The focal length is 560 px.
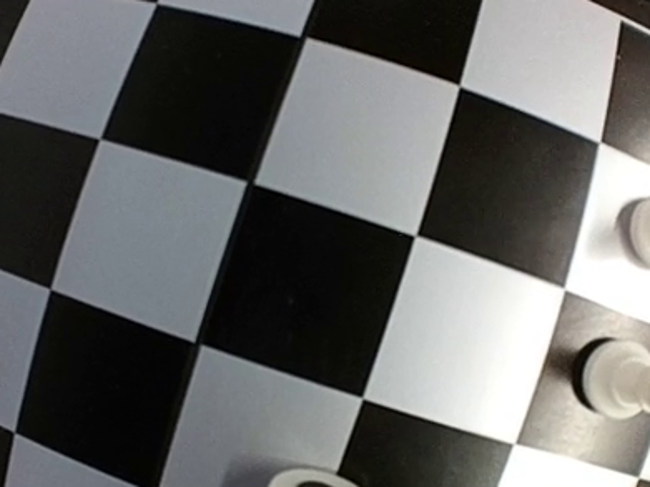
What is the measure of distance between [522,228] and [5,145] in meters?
0.107

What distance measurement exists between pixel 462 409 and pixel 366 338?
2.3cm

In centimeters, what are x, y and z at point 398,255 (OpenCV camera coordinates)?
(1.3, 0.2, 10.3)

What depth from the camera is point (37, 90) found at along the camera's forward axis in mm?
106

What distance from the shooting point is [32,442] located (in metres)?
0.099

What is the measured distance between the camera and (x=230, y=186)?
104 millimetres

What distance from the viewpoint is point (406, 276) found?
0.102 metres

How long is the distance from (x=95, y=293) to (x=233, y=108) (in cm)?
4.5

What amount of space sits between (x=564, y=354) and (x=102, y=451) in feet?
0.304

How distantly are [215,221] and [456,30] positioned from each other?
0.203 ft

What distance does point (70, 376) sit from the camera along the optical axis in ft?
0.328

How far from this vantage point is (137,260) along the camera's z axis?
102 millimetres

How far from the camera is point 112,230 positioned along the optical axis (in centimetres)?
10.3

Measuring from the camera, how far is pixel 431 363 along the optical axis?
3.96 inches

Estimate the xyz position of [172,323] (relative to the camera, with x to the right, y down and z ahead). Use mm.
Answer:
(-29, 15, 101)

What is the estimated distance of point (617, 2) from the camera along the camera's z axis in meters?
0.109

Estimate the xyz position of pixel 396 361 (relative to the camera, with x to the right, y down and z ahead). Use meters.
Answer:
(0.013, 0.022, 0.101)
